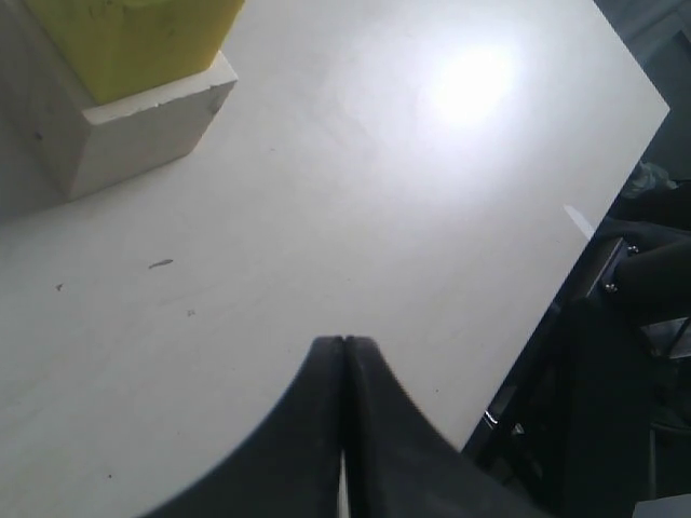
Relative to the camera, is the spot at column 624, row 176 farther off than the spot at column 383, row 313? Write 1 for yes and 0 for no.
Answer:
1
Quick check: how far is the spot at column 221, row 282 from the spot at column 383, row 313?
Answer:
My estimate is 11.7 cm.
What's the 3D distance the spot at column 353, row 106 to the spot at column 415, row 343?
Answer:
~19.3 cm
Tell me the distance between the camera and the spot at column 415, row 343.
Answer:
Close to 37.4 cm.
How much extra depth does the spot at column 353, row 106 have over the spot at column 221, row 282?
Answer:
Around 11.5 cm, I think.
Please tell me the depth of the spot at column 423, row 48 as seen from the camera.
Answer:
50.9 cm from the camera.
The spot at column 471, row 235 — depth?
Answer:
I'd estimate 44.8 cm.
